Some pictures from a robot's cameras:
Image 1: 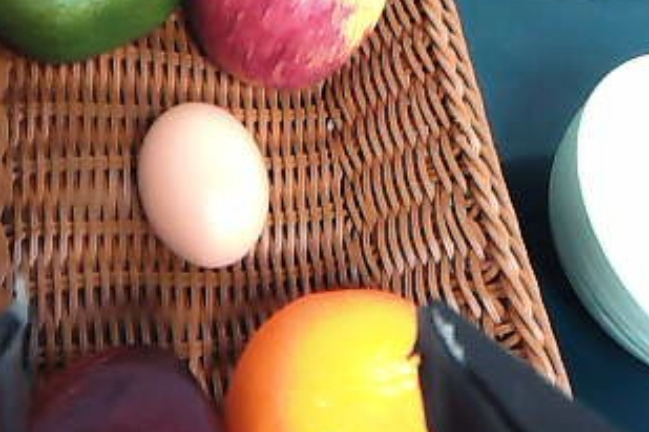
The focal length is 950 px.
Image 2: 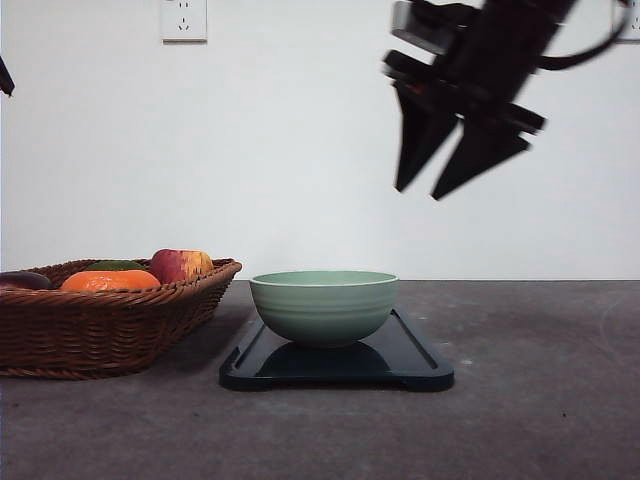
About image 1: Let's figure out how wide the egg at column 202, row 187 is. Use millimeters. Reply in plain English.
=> The true width of the egg at column 202, row 187 is 44 mm.
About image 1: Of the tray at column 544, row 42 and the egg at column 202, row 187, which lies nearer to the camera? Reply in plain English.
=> Of the tray at column 544, row 42 and the egg at column 202, row 187, the camera is closer to the egg.
